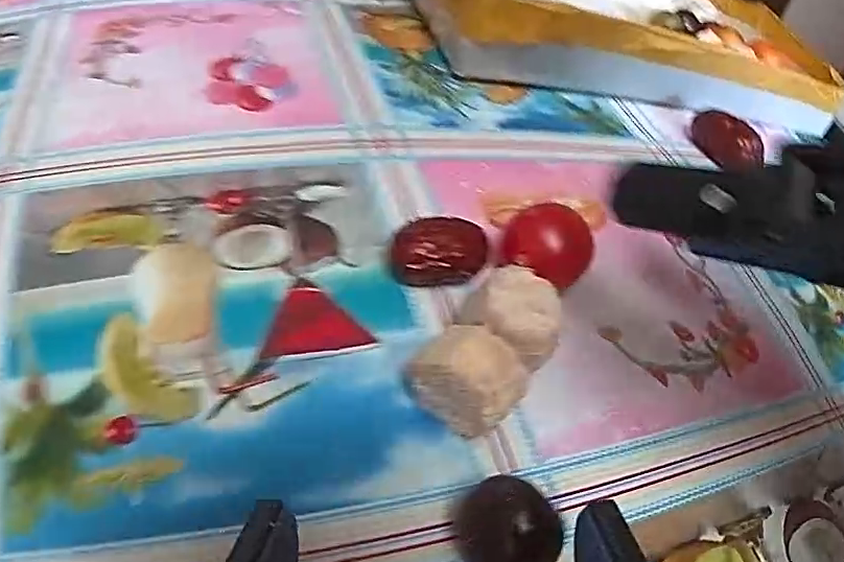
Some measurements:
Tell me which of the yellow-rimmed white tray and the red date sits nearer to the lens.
red date

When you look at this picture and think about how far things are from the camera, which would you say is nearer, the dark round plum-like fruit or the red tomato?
dark round plum-like fruit

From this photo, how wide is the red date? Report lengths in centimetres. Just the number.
2.3

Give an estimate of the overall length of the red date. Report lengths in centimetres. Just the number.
3.2

